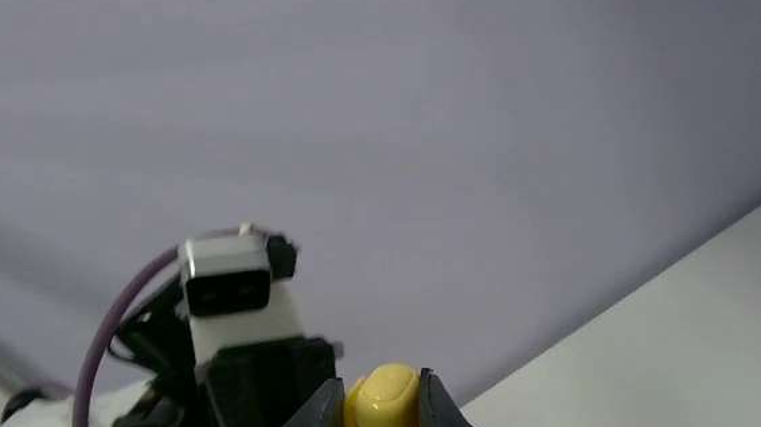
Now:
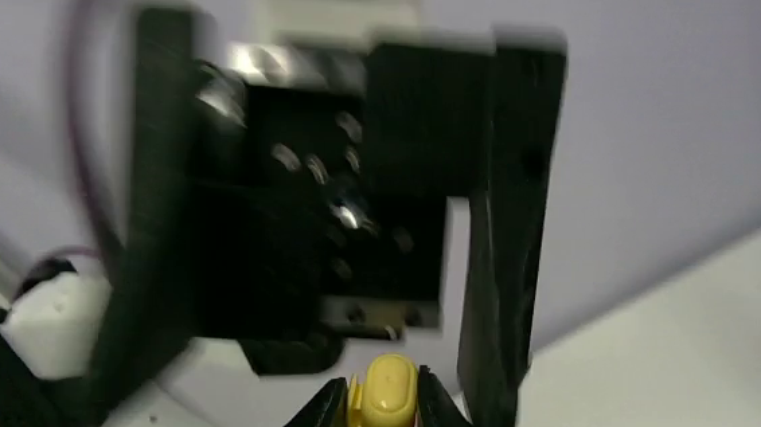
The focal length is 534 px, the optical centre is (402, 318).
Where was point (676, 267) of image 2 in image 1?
[592, 312]
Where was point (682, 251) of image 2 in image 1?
[595, 298]
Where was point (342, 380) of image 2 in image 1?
on the gripper
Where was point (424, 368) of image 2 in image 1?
on the gripper
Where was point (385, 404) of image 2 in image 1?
moved
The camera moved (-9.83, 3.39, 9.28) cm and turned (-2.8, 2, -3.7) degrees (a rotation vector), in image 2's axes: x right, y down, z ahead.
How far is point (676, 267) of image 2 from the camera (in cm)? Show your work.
In image 1: (592, 312)
Lens distortion: small
Without the rotation = (592, 312) rotated by (2.8, -2, 3.7) degrees = (572, 298)
Shift in x = 572 − 676 = -104 px
Pixels from centre = 572 − 402 = 170 px
Depth = (focal length × move right − pixels from centre × move ahead) / shift = (534 × (-9.83) − 170 × 9.28) / (-104) = (-5249.22 − 1577.6) / (-104) = -6826.82 / (-104) = 65.6 cm
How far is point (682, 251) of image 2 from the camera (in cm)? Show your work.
In image 1: (595, 298)
Lens distortion: small
Without the rotation = (595, 298) rotated by (2.8, -2, 3.7) degrees = (576, 284)
Shift in x = 576 − 682 = -106 px
Pixels from centre = 576 − 402 = 174 px
Depth = (focal length × move right − pixels from centre × move ahead) / shift = (534 × (-9.83) − 174 × 9.28) / (-106) = (-5249.22 − 1614.72) / (-106) = -6863.94 / (-106) = 64.8 cm
